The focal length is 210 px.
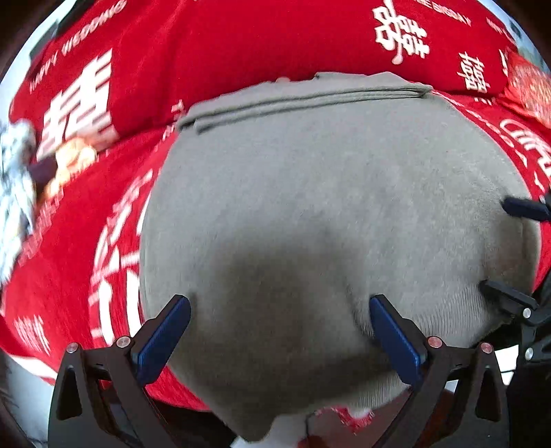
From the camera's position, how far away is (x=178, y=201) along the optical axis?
0.491ft

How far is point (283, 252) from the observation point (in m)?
0.116

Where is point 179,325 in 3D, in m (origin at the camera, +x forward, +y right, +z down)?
(0.091, -0.049, 0.045)

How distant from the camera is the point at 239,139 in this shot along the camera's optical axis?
0.180 metres

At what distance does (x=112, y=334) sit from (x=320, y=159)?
0.693 ft

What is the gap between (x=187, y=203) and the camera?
0.481 feet

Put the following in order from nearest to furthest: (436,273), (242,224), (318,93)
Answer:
(436,273)
(242,224)
(318,93)

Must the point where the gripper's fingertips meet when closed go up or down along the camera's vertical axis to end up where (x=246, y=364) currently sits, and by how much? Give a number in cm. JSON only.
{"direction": "down", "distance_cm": 3.1}

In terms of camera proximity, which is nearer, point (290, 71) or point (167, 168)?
point (167, 168)

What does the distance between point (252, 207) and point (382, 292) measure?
92 millimetres

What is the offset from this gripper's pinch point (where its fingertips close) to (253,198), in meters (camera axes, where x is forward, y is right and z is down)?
(0.007, -0.015, -0.059)

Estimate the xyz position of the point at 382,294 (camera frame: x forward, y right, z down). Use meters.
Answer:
(0.092, 0.052, 0.029)

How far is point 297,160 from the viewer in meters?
0.149

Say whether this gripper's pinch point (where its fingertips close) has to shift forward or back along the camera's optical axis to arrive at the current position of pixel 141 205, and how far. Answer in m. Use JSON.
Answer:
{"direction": "forward", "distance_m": 0.041}

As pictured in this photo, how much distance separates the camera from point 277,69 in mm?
358

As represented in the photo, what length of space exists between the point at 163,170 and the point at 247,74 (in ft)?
1.112

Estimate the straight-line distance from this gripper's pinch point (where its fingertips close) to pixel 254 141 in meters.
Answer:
0.126

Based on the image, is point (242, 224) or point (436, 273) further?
point (242, 224)

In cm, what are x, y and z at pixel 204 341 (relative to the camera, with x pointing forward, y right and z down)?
(10.0, -3.9, 5.8)

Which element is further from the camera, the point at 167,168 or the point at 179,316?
the point at 167,168

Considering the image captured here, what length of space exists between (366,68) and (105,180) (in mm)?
601

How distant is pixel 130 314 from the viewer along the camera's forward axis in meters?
0.118

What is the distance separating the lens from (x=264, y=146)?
166 mm

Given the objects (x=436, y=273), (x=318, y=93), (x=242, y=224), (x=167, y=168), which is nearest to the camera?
(x=436, y=273)

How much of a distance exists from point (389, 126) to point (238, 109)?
17.5 centimetres

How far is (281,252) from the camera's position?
4.60 inches

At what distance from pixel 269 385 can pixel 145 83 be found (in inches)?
21.67
